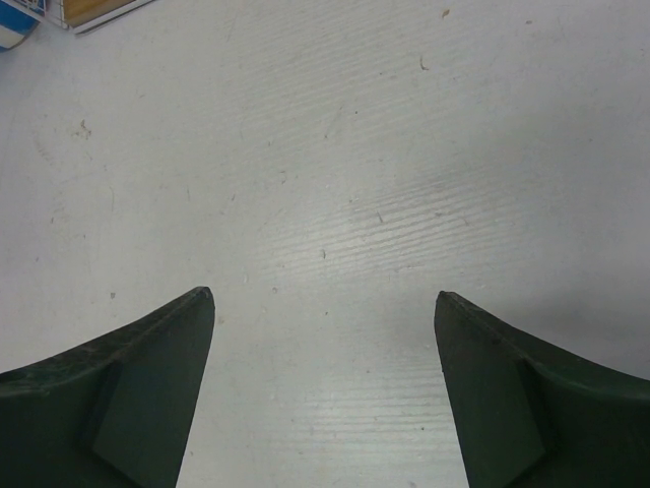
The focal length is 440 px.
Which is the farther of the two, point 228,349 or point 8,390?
point 228,349

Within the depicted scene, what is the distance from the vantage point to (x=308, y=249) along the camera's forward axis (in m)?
0.256

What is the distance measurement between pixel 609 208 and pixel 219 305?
219 millimetres

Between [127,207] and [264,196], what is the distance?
0.364 ft

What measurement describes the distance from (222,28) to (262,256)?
15.1 centimetres

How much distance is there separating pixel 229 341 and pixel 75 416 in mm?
209

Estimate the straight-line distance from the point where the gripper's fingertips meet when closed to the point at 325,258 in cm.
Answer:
10.3

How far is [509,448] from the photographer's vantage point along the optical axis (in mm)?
88

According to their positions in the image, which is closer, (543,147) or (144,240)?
(543,147)

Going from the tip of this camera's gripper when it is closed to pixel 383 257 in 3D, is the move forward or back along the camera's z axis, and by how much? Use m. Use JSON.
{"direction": "forward", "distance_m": 0.089}

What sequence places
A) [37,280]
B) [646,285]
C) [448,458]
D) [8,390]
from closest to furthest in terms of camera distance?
[8,390], [646,285], [448,458], [37,280]

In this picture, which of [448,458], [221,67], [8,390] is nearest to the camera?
[8,390]

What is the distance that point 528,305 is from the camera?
20.9cm

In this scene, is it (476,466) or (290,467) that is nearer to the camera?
(476,466)

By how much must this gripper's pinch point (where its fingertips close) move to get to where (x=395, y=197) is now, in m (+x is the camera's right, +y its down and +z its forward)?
(0.039, -0.043, 0.088)

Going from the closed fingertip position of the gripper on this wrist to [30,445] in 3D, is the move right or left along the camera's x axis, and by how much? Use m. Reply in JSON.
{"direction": "left", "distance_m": 0.039}

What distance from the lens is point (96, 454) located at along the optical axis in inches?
2.97

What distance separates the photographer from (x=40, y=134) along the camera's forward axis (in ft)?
1.153

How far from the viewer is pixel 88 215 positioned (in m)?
0.327

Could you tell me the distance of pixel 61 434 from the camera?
6.6 cm

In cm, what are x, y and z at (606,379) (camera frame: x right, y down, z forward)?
(4.9, 2.3, 7.5)

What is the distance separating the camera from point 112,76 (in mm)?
323

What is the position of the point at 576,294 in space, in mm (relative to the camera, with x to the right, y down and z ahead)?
(117, 23, 202)

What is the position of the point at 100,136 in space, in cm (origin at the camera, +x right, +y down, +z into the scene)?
(-16.5, -7.9, 32.5)

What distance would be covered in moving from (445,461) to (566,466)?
0.173 m

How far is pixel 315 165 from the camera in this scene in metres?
0.256

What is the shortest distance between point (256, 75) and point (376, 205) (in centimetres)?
11.5
